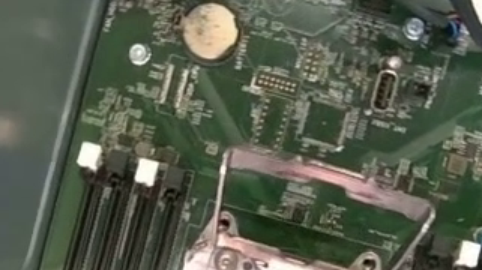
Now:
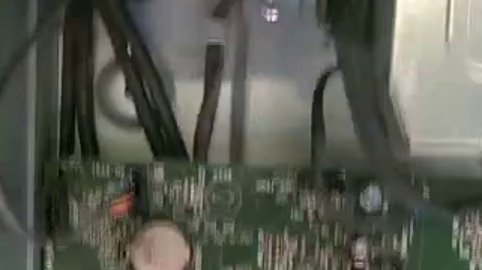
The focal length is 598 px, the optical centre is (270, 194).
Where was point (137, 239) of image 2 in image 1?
[192, 14]
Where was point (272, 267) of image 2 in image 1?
[308, 72]
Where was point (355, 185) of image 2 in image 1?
[401, 13]
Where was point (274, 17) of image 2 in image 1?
out of view
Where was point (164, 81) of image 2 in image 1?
out of view
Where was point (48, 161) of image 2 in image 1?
out of view
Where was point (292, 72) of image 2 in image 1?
out of view
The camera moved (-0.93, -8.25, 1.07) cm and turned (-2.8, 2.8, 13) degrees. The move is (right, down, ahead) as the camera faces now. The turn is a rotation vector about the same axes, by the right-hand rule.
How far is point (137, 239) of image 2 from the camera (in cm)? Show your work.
Match in image 1: (192, 14)
Lens distortion: small
With the camera's turn undone = (192, 14) rotated by (2.8, -2.8, -13) degrees = (118, 6)
Parallax in y = 6 - 239 = -233 px
Pixels from centre = 6 - 194 = -188 px
Depth = (focal length × move down - pixels from centre × move ahead) / parallax = (598 × (-8.25) - (-188) × 1.07) / (-233) = (-4933.5 - (-201.16)) / (-233) = -4732.34 / (-233) = 20.3 cm
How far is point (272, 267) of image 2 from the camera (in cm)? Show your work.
Match in image 1: (308, 72)
Lens distortion: small
With the camera's turn undone = (308, 72) rotated by (2.8, -2.8, -13) degrees = (247, 39)
Parallax in y = 39 - 267 = -228 px
Pixels from centre = 39 - 194 = -155 px
Depth = (focal length × move down - pixels from centre × move ahead) / parallax = (598 × (-8.25) - (-155) × 1.07) / (-228) = (-4933.5 - (-165.85)) / (-228) = -4767.65 / (-228) = 20.9 cm
